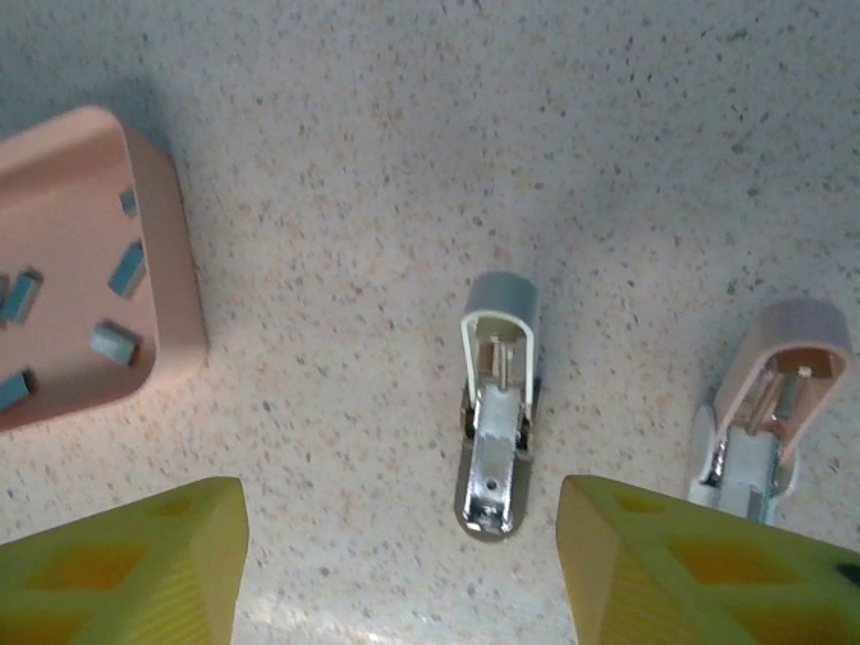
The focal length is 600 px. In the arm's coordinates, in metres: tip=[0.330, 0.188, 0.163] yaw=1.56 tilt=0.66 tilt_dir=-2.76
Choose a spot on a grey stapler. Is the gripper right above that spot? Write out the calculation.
Grey stapler: at (496, 402)
Going straight down, the gripper lands at: (500, 430)
Gap right in the image ≈ 0.000 m
Gap up in the image ≈ 0.010 m
Image right, in the arm's axes = (cos(yaw), sin(yaw)) = (cos(1.56), sin(1.56)) = (0.011, 1.000)
Image up, in the arm's axes = (-sin(yaw), cos(yaw)) = (-1.000, 0.011)
Move = gap right · image right + gap up · image up = 0.000 · (0.011, 1.000) + 0.010 · (-1.000, 0.011) = (-0.010, 0.000) m
New position = tip + move = (0.330, 0.188) + (-0.010, 0.000) = (0.320, 0.188) m
Distance to move = √((-0.010)² + 0.000²) = 0.010 m
Lined up (within 0.02 m)? 0.010 < 0.02, so yes
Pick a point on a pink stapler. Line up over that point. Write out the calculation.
Pink stapler: at (763, 411)
Going straight down, the gripper lands at: (500, 430)
Gap right in the image ≈ 0.083 m
Gap up in the image ≈ 0.008 m
Image right, in the arm's axes = (cos(yaw), sin(yaw)) = (cos(1.56), sin(1.56)) = (0.011, 1.000)
Image up, in the arm's axes = (-sin(yaw), cos(yaw)) = (-1.000, 0.011)
Move = gap right · image right + gap up · image up = 0.083 · (0.011, 1.000) + 0.008 · (-1.000, 0.011) = (-0.007, 0.083) m
New position = tip + move = (0.330, 0.188) + (-0.007, 0.083) = (0.323, 0.271) m
Distance to move = √((-0.007)² + 0.083²) = 0.083 m
Lined up before moving (within 0.02 m)? 0.083 ≥ 0.02, so no
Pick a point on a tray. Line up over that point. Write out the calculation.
Tray: at (163, 244)
Going straight down, the gripper lands at: (500, 430)
Gap right in the image ≈ -0.141 m
Gap up in the image ≈ 0.076 m
Image right, in the arm's axes = (cos(yaw), sin(yaw)) = (cos(1.56), sin(1.56)) = (0.011, 1.000)
Image up, in the arm's axes = (-sin(yaw), cos(yaw)) = (-1.000, 0.011)
Move = gap right · image right + gap up · image up = -0.141 · (0.011, 1.000) + 0.076 · (-1.000, 0.011) = (-0.078, -0.140) m
New position = tip + move = (0.330, 0.188) + (-0.078, -0.140) = (0.252, 0.048) m
Distance to move = √((-0.078)² + (-0.140)²) = 0.160 m
Lined up before moving (within 0.02 m)? 0.160 ≥ 0.02, so no
